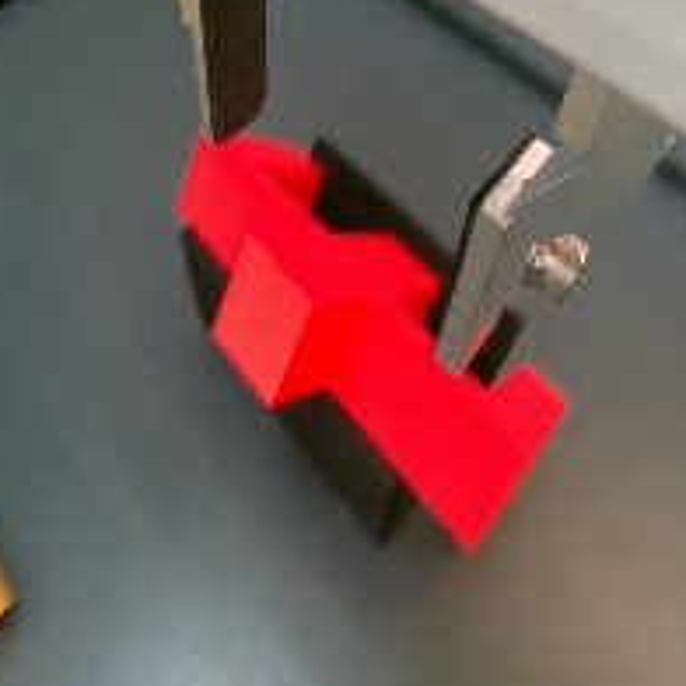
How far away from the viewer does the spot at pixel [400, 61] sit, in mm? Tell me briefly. Somewhere near 359 mm.
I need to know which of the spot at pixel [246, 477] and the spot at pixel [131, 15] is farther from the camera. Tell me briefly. the spot at pixel [131, 15]
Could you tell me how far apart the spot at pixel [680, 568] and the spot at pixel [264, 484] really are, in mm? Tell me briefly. That's roughly 169 mm.
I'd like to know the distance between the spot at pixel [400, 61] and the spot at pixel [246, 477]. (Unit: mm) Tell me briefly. I get 234 mm.
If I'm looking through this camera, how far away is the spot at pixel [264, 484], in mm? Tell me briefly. 236 mm.
